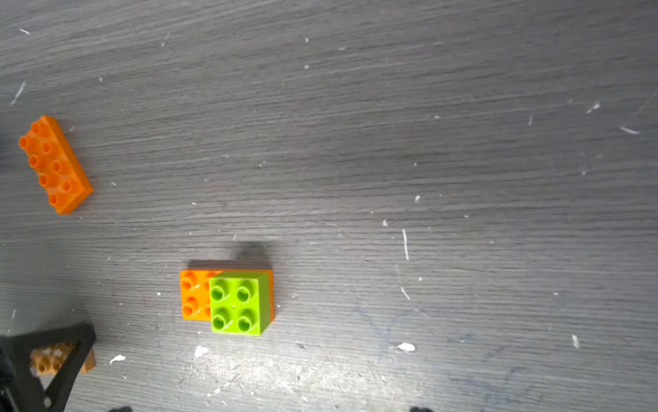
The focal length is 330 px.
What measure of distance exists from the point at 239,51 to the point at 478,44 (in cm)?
13.4

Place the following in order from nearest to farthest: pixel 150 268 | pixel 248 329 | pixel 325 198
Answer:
pixel 248 329 < pixel 325 198 < pixel 150 268

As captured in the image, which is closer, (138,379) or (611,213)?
(611,213)

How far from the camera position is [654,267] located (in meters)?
0.177

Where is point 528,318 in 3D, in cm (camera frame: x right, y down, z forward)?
(10.2, 5.6, 18.5)

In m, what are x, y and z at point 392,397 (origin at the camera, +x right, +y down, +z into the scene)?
(0.037, 0.107, 0.197)

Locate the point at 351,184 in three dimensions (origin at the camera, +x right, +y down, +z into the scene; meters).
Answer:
(0.012, -0.011, 0.199)

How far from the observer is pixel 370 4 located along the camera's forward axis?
7.72 inches

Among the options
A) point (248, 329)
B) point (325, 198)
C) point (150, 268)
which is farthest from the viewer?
point (150, 268)

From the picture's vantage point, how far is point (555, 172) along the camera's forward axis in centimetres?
18.3

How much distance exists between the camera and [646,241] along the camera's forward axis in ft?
0.581

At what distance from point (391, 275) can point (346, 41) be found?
0.127 meters

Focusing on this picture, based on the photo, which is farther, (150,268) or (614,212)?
(150,268)

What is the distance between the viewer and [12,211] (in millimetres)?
248

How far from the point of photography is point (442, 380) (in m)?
0.192

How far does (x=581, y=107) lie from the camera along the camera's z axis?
181 mm

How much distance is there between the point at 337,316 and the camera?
0.662 feet

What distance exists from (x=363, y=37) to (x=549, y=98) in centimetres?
9.7

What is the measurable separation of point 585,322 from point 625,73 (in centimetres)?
11.0

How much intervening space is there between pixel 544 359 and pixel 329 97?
17.5 cm

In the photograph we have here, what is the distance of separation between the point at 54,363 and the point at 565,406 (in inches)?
12.77

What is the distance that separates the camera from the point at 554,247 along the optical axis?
183mm

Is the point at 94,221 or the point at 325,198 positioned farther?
the point at 94,221
